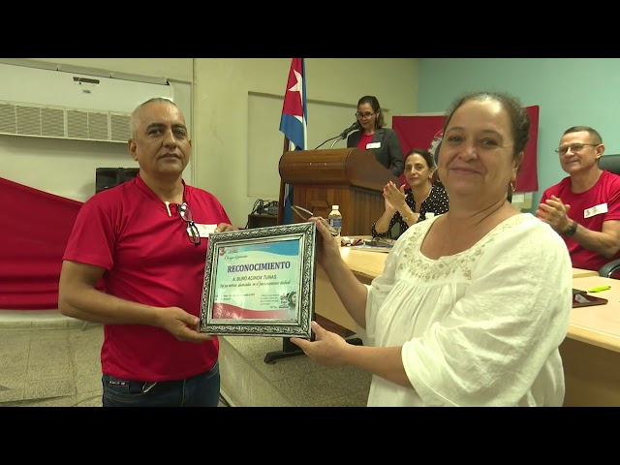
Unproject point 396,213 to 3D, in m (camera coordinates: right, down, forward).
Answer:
(0.64, -0.14, 3.07)

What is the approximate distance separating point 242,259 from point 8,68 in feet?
12.1

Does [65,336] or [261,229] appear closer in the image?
[261,229]

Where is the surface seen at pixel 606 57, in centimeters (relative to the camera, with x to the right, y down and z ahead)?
(244, -144, 341)

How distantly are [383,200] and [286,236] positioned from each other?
6.73ft

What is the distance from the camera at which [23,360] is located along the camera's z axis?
9.71 feet

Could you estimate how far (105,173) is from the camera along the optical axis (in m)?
3.85

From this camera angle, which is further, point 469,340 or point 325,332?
point 325,332

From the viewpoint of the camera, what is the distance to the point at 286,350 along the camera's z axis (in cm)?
283

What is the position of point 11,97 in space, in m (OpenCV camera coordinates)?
(-2.60, -1.17, 3.60)

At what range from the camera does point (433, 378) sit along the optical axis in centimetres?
77

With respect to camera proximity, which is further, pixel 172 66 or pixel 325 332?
pixel 172 66

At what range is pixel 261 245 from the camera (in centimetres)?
115

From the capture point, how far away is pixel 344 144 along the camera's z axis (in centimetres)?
526

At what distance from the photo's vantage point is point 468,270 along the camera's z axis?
838mm

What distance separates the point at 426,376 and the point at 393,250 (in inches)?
16.2

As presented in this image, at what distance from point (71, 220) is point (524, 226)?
3.93m

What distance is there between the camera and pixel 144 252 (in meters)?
1.20

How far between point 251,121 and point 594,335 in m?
4.24

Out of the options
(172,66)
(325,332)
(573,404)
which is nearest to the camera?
(325,332)

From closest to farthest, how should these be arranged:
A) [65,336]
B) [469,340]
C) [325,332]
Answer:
[469,340] < [325,332] < [65,336]

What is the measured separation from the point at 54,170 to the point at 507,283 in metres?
4.22

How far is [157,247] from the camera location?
1.22m
